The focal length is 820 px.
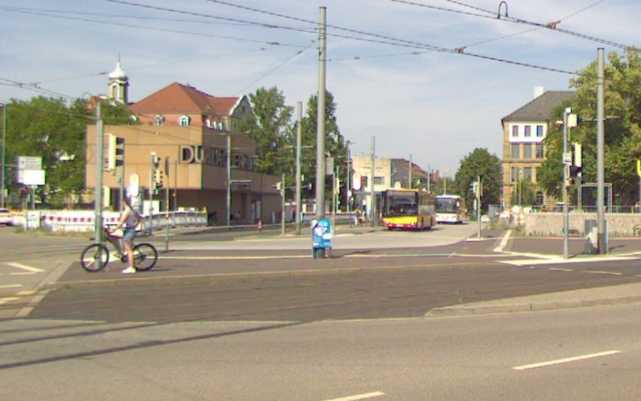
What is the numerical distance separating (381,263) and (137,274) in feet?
20.3

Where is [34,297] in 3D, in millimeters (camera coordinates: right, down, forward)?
(-4635, 1542, 14889)

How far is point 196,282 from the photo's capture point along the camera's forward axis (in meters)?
17.1

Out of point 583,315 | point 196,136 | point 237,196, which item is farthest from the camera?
point 237,196

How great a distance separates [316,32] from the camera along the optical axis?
26745mm

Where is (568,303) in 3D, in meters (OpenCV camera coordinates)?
(3.75, 1.51, 12.04)

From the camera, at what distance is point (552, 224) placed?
48.0m

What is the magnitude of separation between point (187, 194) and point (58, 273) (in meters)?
51.8

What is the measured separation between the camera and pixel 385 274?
18681 mm

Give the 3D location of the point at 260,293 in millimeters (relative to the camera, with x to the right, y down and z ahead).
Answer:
(-982, 1567, 14813)

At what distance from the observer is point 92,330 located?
10.7 meters

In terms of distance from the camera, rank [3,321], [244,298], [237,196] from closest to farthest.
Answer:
[3,321] < [244,298] < [237,196]

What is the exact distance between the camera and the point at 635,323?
9924 mm

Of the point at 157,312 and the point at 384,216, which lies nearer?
the point at 157,312

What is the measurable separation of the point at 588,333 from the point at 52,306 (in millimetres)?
8208

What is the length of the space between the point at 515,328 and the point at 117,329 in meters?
4.91

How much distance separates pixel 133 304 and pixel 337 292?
3.37m

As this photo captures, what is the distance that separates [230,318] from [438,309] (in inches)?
114

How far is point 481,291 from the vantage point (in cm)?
1481

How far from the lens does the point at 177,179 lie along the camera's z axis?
66277 millimetres

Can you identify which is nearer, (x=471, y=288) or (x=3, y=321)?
(x=3, y=321)

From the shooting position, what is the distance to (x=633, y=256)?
24775mm
